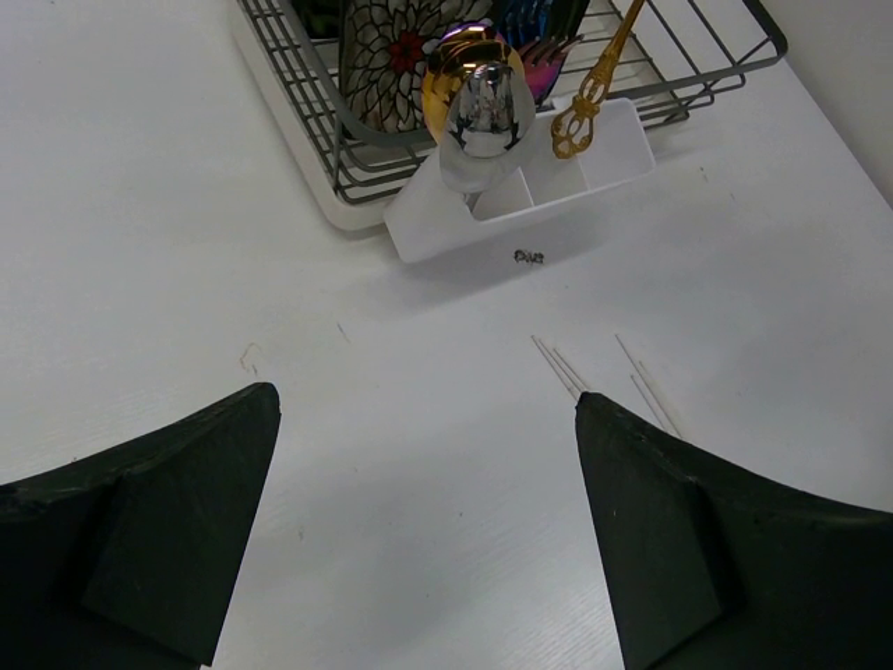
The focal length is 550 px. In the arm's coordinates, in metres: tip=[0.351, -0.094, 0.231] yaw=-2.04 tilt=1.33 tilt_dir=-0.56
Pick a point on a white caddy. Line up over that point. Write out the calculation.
White caddy: at (447, 231)
Spot straight below the gripper: (320, 505)
Gap right in the image ≈ 0.040 m
Gap up in the image ≈ 0.133 m
Image right, in the arm's axes = (cos(yaw), sin(yaw)) = (cos(-2.04), sin(-2.04)) = (-0.452, -0.892)
Image up, in the arm's axes = (-sin(yaw), cos(yaw)) = (0.892, -0.452)
Move = gap right · image right + gap up · image up = 0.040 · (-0.452, -0.892) + 0.133 · (0.892, -0.452) = (0.101, -0.096) m
New position = tip + move = (0.351, -0.094) + (0.101, -0.096) = (0.452, -0.190) m
Distance to move = √(0.101² + (-0.096)²) = 0.139 m
Lined up to begin with (within 0.02 m)? 0.139 ≥ 0.02, so no
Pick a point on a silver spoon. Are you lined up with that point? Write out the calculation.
Silver spoon: at (483, 117)
Spot straight below the gripper: (320, 505)
Gap right in the image ≈ 0.020 m
Gap up in the image ≈ 0.113 m
Image right, in the arm's axes = (cos(yaw), sin(yaw)) = (cos(-2.04), sin(-2.04)) = (-0.452, -0.892)
Image up, in the arm's axes = (-sin(yaw), cos(yaw)) = (0.892, -0.452)
Move = gap right · image right + gap up · image up = 0.020 · (-0.452, -0.892) + 0.113 · (0.892, -0.452) = (0.092, -0.069) m
New position = tip + move = (0.351, -0.094) + (0.092, -0.069) = (0.443, -0.163) m
Distance to move = √(0.092² + (-0.069)²) = 0.115 m
Lined up (within 0.02 m)? 0.115 ≥ 0.02, so no
